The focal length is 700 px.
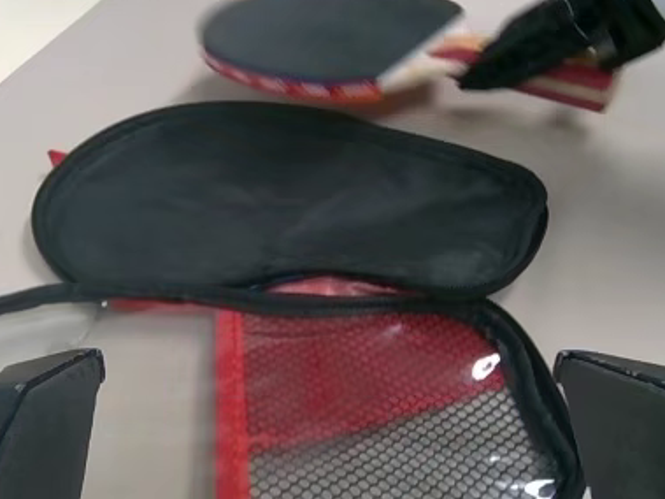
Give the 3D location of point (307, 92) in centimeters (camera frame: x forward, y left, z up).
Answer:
(41.3, 1.5, 9.1)

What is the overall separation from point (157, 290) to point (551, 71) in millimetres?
240

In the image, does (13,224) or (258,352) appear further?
(13,224)

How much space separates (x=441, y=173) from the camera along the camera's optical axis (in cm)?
36.1

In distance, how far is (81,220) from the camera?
0.38 m

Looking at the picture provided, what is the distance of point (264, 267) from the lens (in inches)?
12.59

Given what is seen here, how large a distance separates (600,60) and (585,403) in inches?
12.10

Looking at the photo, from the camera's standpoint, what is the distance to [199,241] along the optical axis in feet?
1.14

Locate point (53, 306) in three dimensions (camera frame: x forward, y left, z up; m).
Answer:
(0.330, 0.138, -0.028)

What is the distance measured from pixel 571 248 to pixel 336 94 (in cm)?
16.9

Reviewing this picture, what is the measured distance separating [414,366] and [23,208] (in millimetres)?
272

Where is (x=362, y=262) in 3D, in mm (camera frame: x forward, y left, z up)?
(316, -13, -7)

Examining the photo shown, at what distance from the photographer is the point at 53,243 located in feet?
1.19

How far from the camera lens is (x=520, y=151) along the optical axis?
371mm

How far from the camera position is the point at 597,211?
32.2 cm

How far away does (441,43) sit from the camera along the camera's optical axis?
433mm

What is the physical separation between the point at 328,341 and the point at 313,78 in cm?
19.0

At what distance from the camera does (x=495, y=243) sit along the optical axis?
315 millimetres

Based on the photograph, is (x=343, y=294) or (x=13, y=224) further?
(x=13, y=224)

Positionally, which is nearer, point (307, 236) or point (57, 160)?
point (307, 236)

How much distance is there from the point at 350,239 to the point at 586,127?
0.14 meters
